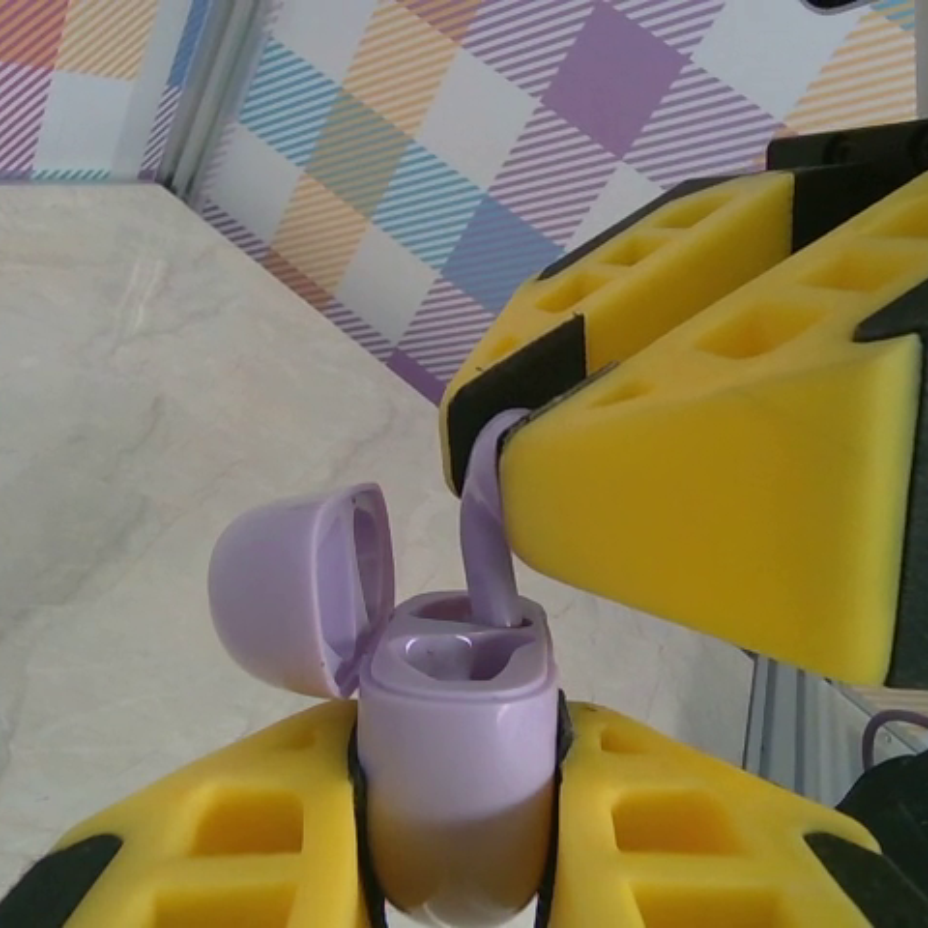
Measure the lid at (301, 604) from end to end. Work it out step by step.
Physical span ≈ 2.1 cm
Edges: (301, 499), (301, 693)
Span in pixels = 693 - 499 = 194 px
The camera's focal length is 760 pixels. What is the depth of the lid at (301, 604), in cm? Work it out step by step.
Distance = focal length · physical span / span in pixels = 760 · 2.1 / 194 = 8.2 cm
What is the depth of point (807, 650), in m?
0.07
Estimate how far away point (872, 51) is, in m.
0.55
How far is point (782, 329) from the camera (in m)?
0.08
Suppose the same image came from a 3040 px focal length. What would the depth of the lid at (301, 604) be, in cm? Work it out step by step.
Distance = focal length · physical span / span in pixels = 3040 · 2.1 / 194 = 32.9 cm
